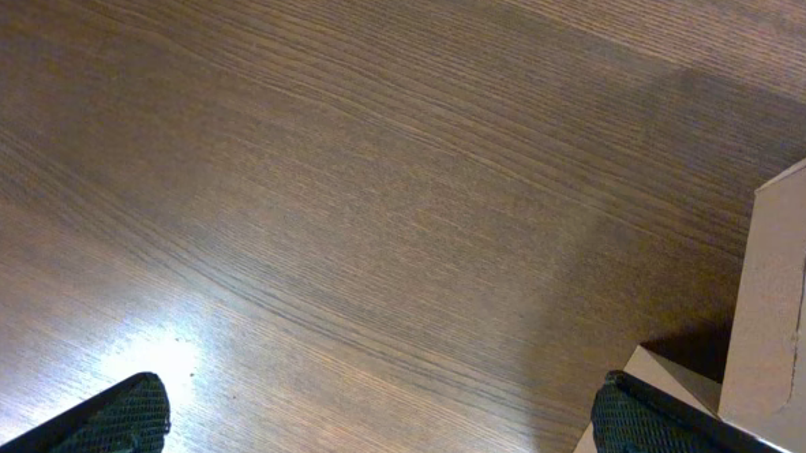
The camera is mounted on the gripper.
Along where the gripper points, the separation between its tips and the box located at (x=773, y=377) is 72 millimetres.
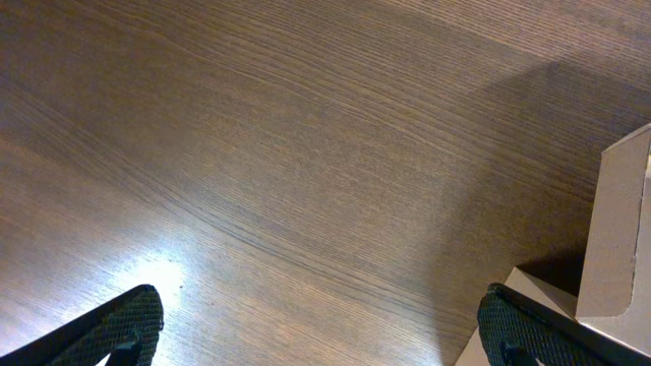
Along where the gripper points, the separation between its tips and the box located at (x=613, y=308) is 65 millimetres.
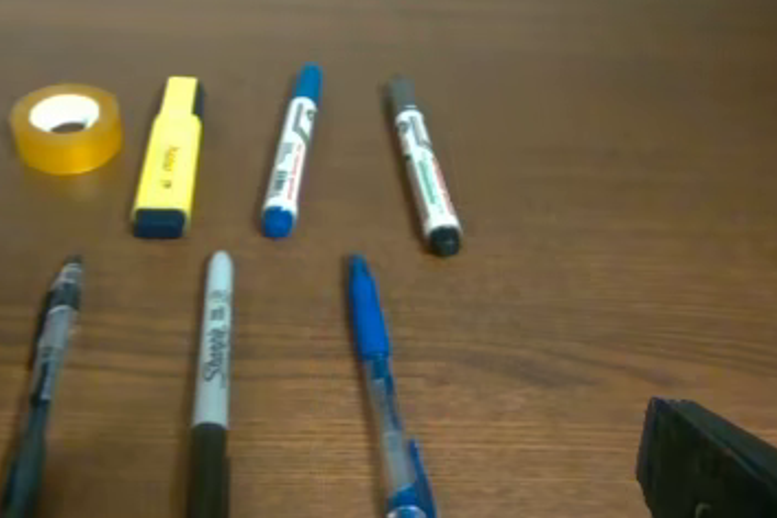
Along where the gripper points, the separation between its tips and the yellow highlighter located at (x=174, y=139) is 267 millimetres.
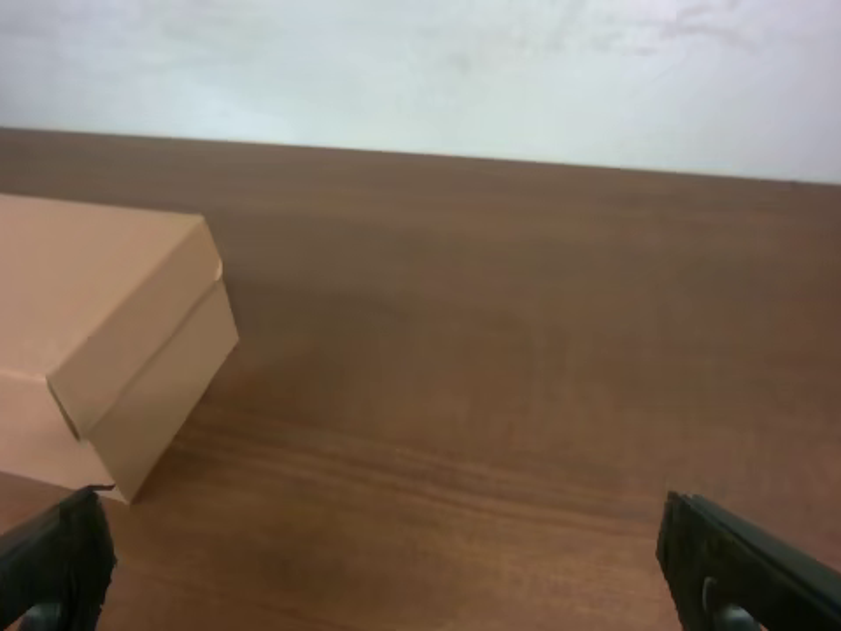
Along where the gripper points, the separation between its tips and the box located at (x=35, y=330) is 160 millimetres.
